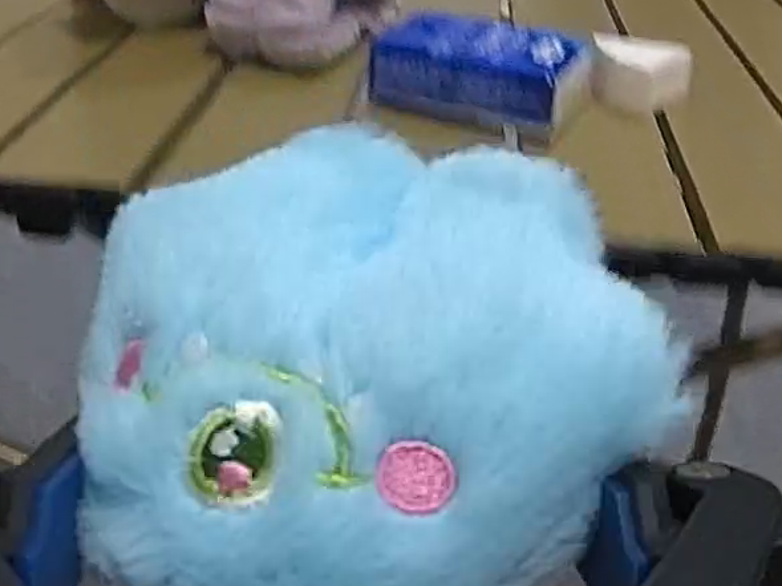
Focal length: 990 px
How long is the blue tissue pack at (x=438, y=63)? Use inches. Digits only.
3.2
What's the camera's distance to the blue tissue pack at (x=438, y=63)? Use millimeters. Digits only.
358
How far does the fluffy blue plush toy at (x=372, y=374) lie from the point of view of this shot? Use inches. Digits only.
4.3
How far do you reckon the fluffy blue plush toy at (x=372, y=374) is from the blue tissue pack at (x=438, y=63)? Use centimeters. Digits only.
26.0
